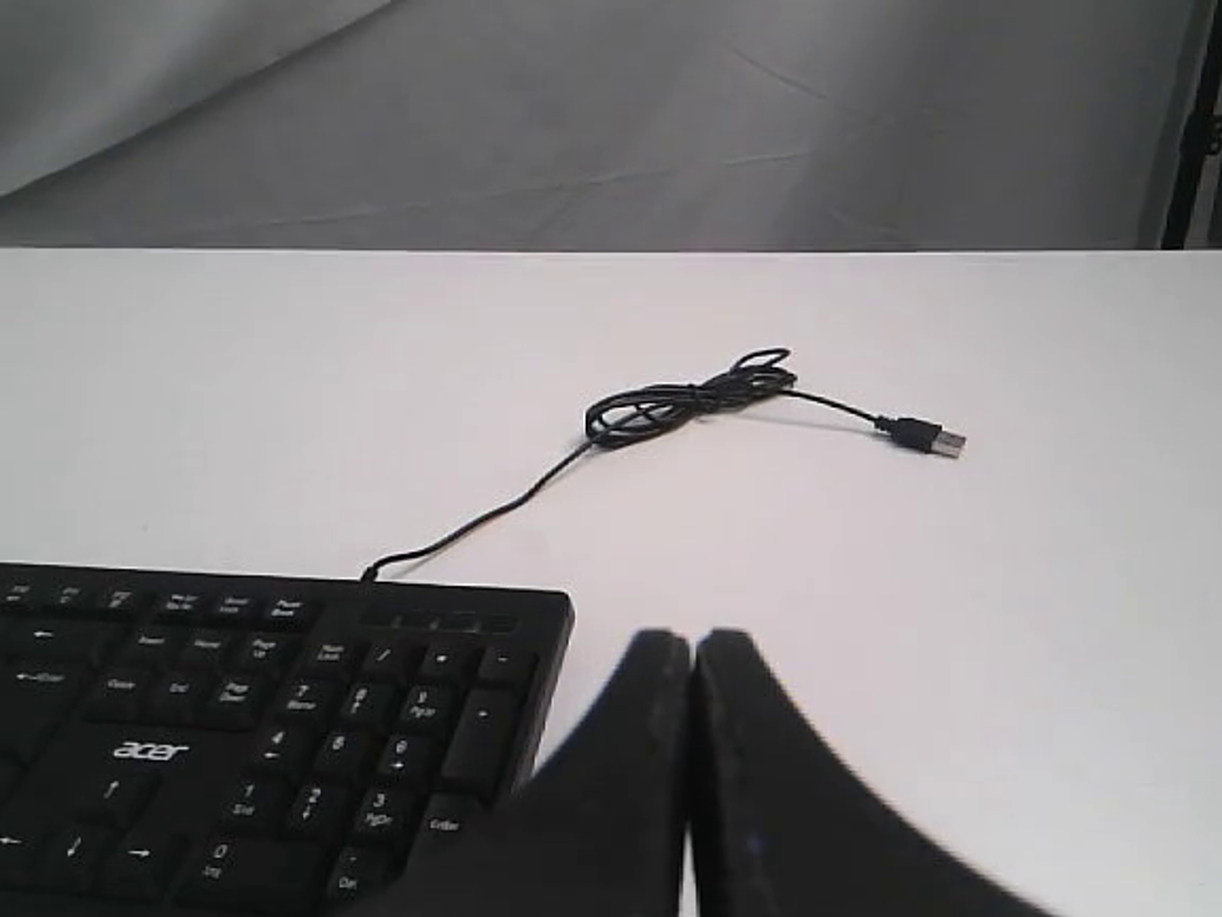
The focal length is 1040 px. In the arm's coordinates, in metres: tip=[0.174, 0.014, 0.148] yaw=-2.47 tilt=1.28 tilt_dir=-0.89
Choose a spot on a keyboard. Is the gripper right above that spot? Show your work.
Keyboard: pixel (238, 752)
Spot straight below the gripper: below the picture
Offset right in the picture ≈ -0.136 m
Offset up in the picture ≈ 0.125 m
Picture right, in the arm's axes = (cos(yaw), sin(yaw)) = (cos(-2.47), sin(-2.47)) = (-0.783, -0.622)
Picture up, in the arm's axes = (-sin(yaw), cos(yaw)) = (0.622, -0.783)
Move = offset right · picture right + offset up · picture up = -0.136 · (-0.783, -0.622) + 0.125 · (0.622, -0.783) = (0.184, -0.013) m
New position = tip + move = (0.174, 0.014) + (0.184, -0.013) = (0.358, 0.001) m
Distance to move = √(0.184² + (-0.013)²) = 0.184 m
Lined up (within 0.02 m)? 0.184 ≥ 0.02, so no
